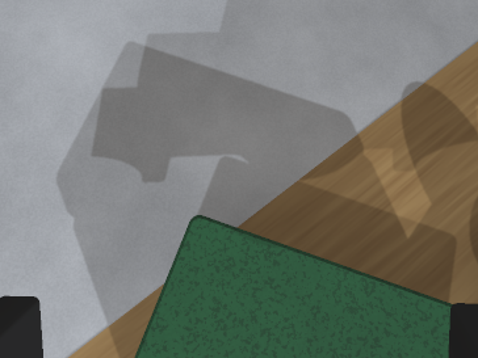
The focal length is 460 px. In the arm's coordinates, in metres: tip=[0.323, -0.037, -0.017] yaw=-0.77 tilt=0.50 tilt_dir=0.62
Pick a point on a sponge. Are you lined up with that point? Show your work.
Sponge: pixel (286, 344)
Going straight down, the gripper lands at: (244, 322)
Gap right in the picture ≈ 0.011 m
Gap up in the picture ≈ -0.006 m
Picture right, in the arm's axes = (cos(yaw), sin(yaw)) = (cos(-0.77), sin(-0.77)) = (0.718, -0.696)
Picture up, in the arm's axes = (-sin(yaw), cos(yaw)) = (0.696, 0.718)
Move = gap right × picture right + gap up × picture up = 0.011 × (0.718, -0.696) + (-0.006) × (0.696, 0.718) = (0.004, -0.012) m
Target = tip + move = (0.323, -0.037) + (0.004, -0.012) = (0.327, -0.049) m
Length of the move = √(0.004² + (-0.012)²) = 0.013 m
Lined up (within 0.02 m)? 0.013 < 0.02, so yes
